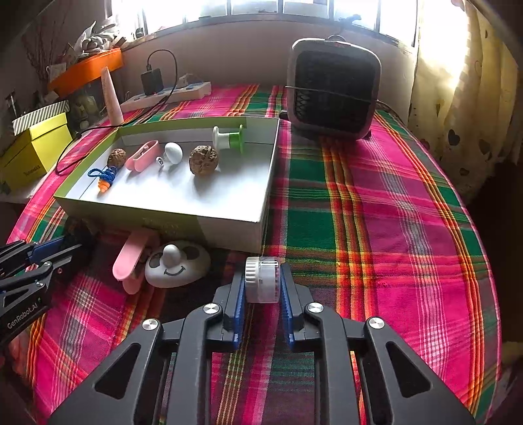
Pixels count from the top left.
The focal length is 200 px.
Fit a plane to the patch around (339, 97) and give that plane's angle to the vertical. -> 5 degrees
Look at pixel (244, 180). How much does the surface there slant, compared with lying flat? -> 1 degree
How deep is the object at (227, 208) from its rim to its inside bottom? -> 3.5 centimeters
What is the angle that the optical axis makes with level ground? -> 49 degrees
